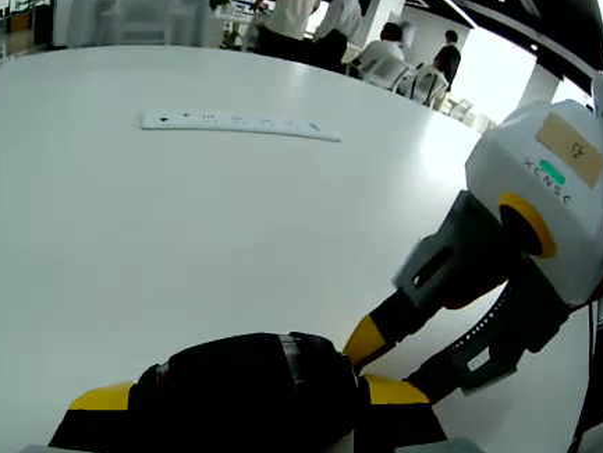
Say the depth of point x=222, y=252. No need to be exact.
20 cm
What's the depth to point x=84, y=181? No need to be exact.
20 cm
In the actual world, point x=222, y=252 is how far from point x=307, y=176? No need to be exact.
14 cm
